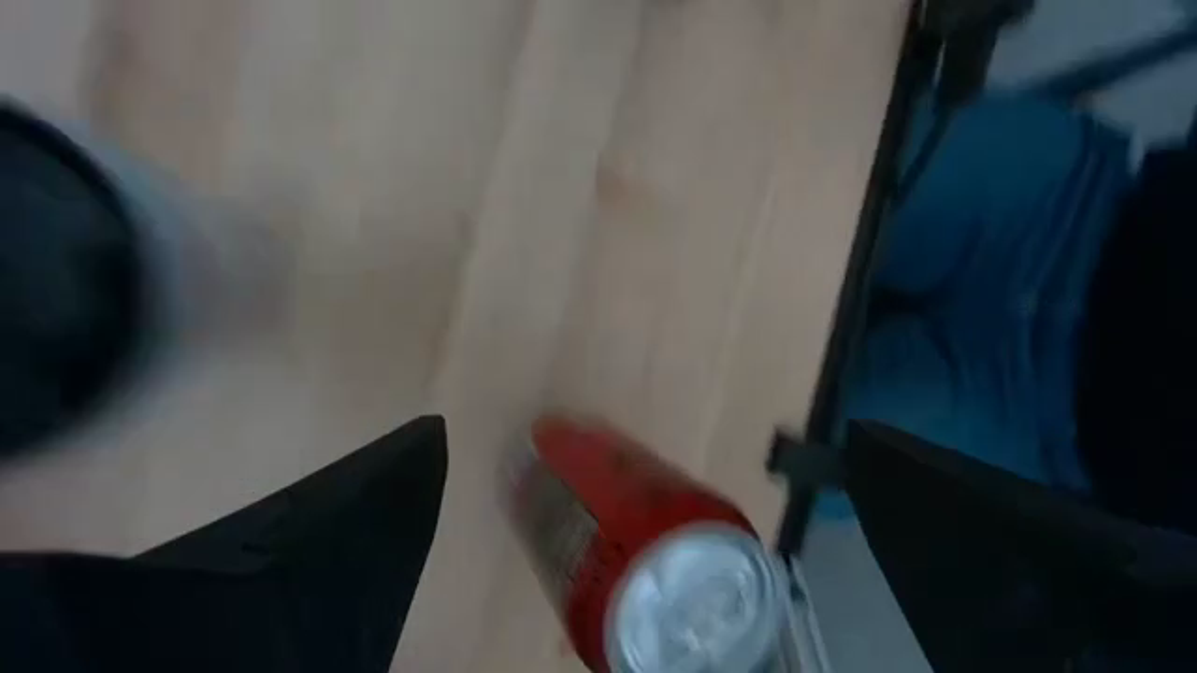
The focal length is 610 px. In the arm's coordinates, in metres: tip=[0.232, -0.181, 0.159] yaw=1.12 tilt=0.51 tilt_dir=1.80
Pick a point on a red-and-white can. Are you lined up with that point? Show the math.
Red-and-white can: at (636, 563)
Spot straight below the gripper: (475, 373)
Offset right in the image ~ 0.020 m
Offset up in the image ~ -0.043 m
Image right, in the arm's axes = (cos(yaw), sin(yaw)) = (cos(1.12), sin(1.12)) = (0.436, 0.900)
Image up, in the arm's axes = (-sin(yaw), cos(yaw)) = (-0.900, 0.436)
Move = offset right * image right + offset up * image up = 0.020 * (0.436, 0.900) + (-0.043) * (-0.900, 0.436) = (0.047, -0.001) m
New position = tip + move = (0.232, -0.181) + (0.047, -0.001) = (0.279, -0.182) m
Length of the move = sqrt(0.047**2 + (-0.001)**2) = 0.047 m
Lined up (within 0.02 m)? 0.047 >= 0.02, so no
